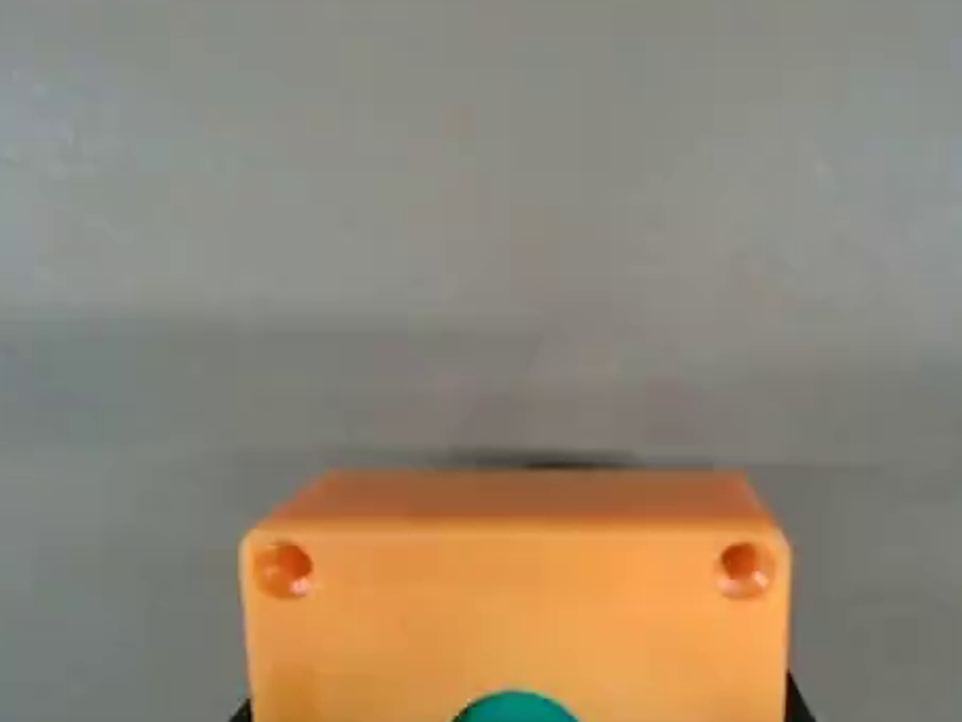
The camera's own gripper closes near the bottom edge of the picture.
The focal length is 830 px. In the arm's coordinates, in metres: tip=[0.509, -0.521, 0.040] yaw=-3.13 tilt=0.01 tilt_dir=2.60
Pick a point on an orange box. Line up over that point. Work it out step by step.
Orange box: at (514, 623)
Where the gripper would land: (537, 688)
Error right in the image ≈ -0.001 m
Error up in the image ≈ 0.027 m
Image right, in the arm's axes = (cos(yaw), sin(yaw)) = (cos(-3.13), sin(-3.13)) = (-1.000, -0.012)
Image up, in the arm's axes = (-sin(yaw), cos(yaw)) = (0.012, -1.000)
Move = error right × image right + error up × image up = -0.001 × (-1.000, -0.012) + 0.027 × (0.012, -1.000) = (0.001, -0.027) m
Goal = tip + move = (0.509, -0.521) + (0.001, -0.027) = (0.510, -0.548) m
Length of the move = √(0.001² + (-0.027)²) = 0.027 m
Lined up to begin with (within 0.02 m)? 0.027 ≥ 0.02, so no
